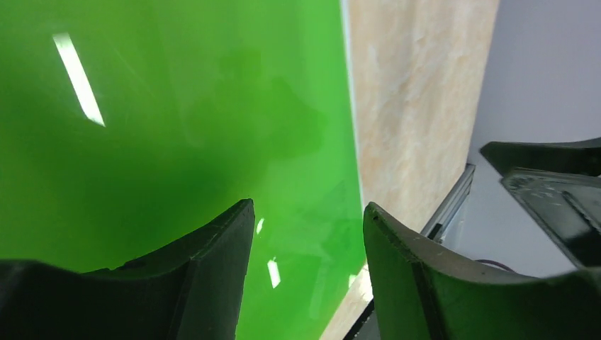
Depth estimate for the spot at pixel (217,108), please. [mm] 139
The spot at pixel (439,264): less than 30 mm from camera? No
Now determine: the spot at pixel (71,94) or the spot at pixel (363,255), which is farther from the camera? spot at pixel (363,255)
